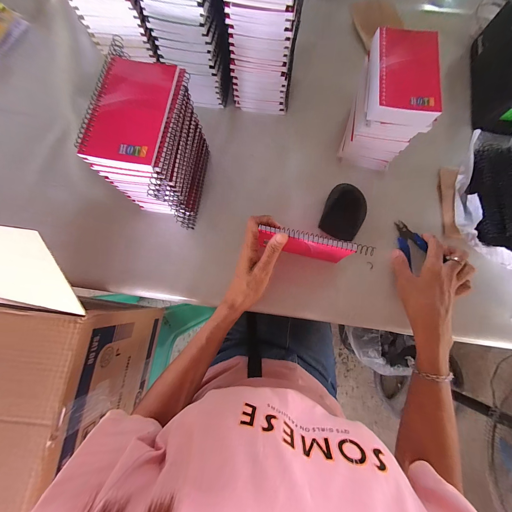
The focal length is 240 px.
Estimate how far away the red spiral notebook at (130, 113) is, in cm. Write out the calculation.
Edge pixels: (146, 62), (110, 167)
Physical span: about 12.5 cm
Span in pixels = sqrt((146 - 110)^2 + (167 - 62)^2) = 111 px
Depth = focal length * physical span / span in pixels = 240 * 12.5 / 111 = 27.0 cm
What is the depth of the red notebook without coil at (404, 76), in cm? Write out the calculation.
Edge pixels: (406, 29), (406, 125)
Physical span: about 13.2 cm
Span in pixels = 125 - 29 = 96 px
Depth = focal length * physical span / span in pixels = 240 * 13.2 / 96 = 33.0 cm
